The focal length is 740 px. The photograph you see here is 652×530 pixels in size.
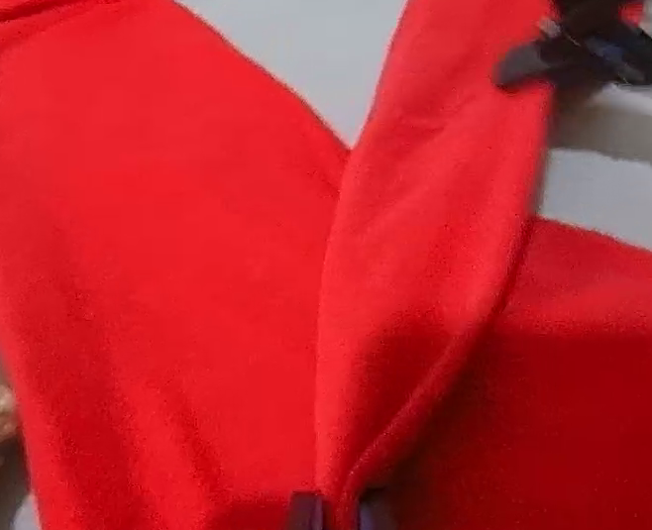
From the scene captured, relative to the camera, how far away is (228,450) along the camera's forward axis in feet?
0.64

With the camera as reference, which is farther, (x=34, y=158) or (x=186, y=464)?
(x=34, y=158)

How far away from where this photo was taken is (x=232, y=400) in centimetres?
21.1

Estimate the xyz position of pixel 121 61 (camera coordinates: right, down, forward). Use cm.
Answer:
(-11.3, -11.4, 38.6)

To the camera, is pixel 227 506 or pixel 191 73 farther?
pixel 191 73

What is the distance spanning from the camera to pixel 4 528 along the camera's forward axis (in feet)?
0.57

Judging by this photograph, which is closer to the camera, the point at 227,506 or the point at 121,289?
the point at 227,506

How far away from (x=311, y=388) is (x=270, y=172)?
117 millimetres

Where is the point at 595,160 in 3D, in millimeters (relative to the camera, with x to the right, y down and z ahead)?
(128, -52, 333)

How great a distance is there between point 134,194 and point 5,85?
15.1cm

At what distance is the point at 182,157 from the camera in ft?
1.02

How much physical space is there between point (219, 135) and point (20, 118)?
0.367ft

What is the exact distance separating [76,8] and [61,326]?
29.1 centimetres

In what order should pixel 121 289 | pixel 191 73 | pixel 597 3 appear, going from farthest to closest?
1. pixel 191 73
2. pixel 121 289
3. pixel 597 3

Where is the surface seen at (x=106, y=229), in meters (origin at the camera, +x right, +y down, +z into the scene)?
(-0.085, -0.015, 0.275)

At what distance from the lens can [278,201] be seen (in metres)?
0.28

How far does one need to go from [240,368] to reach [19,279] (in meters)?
0.10

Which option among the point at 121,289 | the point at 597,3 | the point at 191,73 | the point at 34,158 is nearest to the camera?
the point at 597,3

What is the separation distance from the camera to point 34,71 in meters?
0.39

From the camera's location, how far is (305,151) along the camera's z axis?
31.0 centimetres

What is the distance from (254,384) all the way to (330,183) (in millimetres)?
105

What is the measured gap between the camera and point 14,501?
0.589ft

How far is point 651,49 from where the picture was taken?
220 mm
